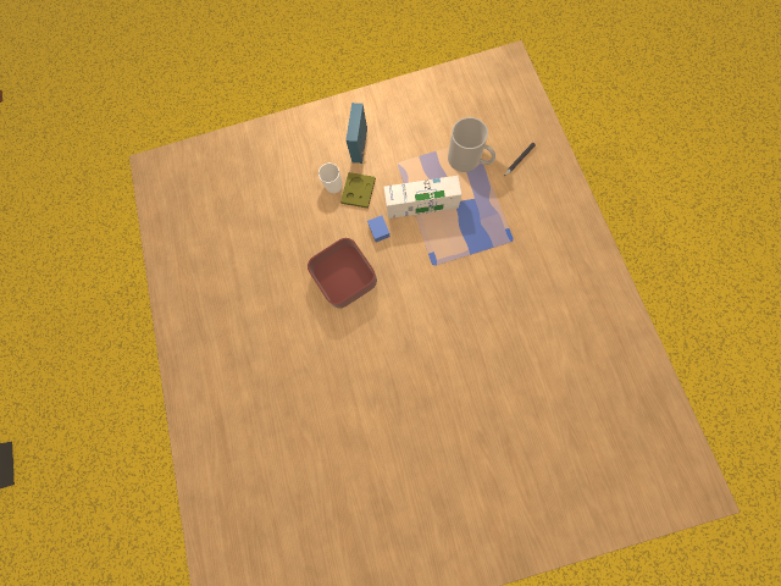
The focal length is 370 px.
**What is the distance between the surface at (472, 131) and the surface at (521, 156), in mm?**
147mm

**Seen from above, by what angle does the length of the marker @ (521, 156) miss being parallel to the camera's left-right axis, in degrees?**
47°

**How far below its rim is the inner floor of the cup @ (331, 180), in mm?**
62mm

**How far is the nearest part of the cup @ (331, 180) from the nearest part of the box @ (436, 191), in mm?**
121mm

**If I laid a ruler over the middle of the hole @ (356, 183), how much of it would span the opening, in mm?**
37mm

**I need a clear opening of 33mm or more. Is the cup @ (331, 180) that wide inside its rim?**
yes

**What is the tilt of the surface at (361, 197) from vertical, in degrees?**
89°

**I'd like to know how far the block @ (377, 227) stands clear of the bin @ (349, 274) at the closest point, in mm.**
47mm

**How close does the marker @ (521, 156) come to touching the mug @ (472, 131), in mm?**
51mm

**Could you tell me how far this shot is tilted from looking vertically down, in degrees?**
13°

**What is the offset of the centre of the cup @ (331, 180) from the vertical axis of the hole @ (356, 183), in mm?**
63mm

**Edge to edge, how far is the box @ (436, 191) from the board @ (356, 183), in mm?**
41mm

